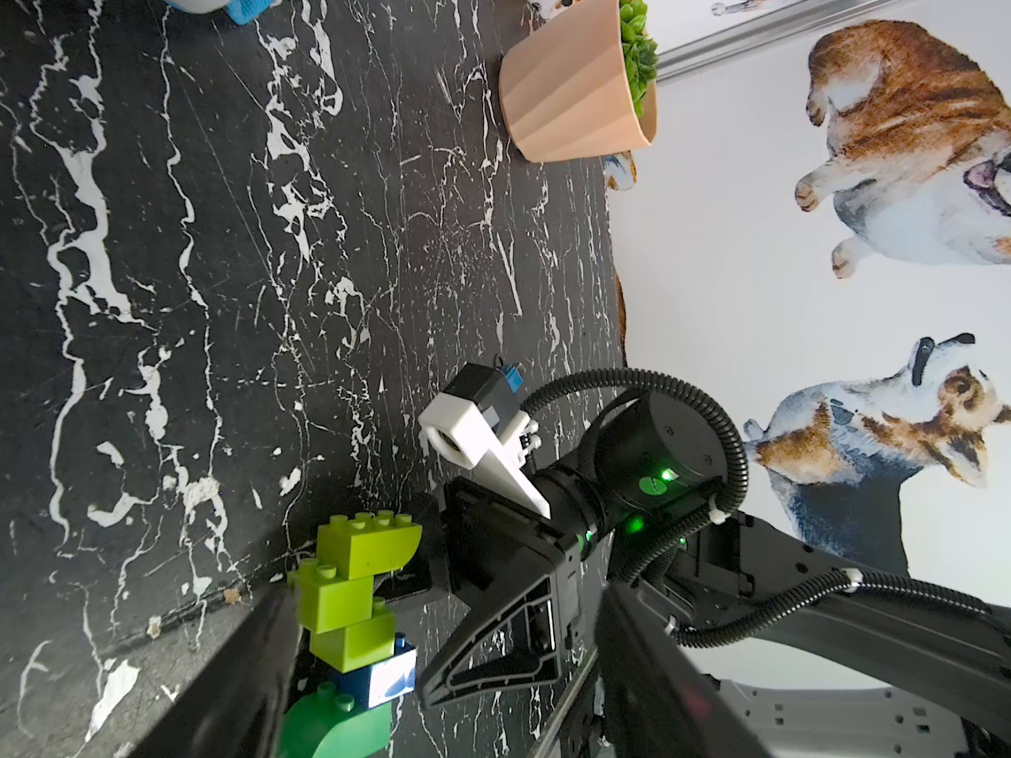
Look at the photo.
* **the lime brick at (372,543) long side (cm):** 5.6
* **lens-to-lego at (357,644) distance (cm):** 24.1
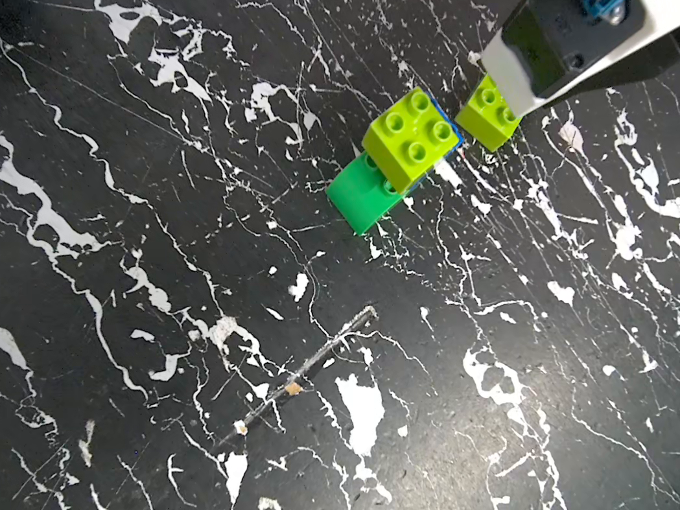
* **lens-to-lime-green lego brick at (411,137) distance (cm):** 20.0
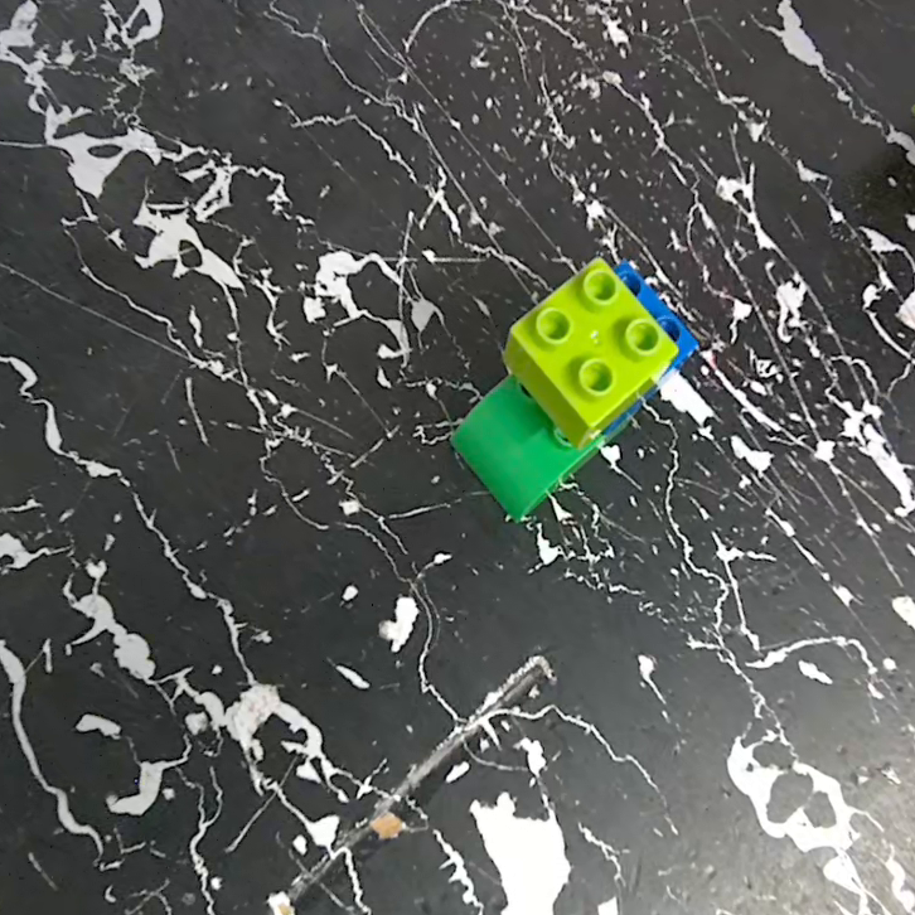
* **lens-to-lime-green lego brick at (587,347) distance (cm):** 21.2
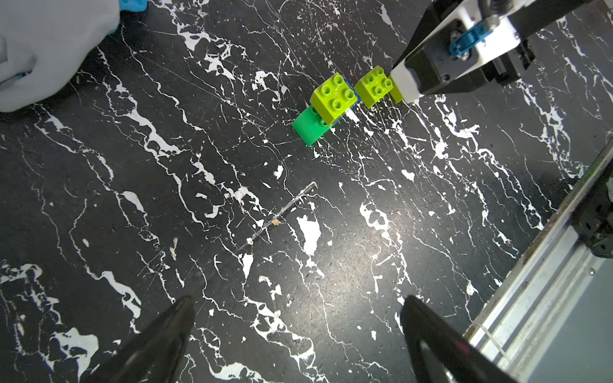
* **lens-to-lime-green lego brick at (333,99) distance (cm):** 20.0
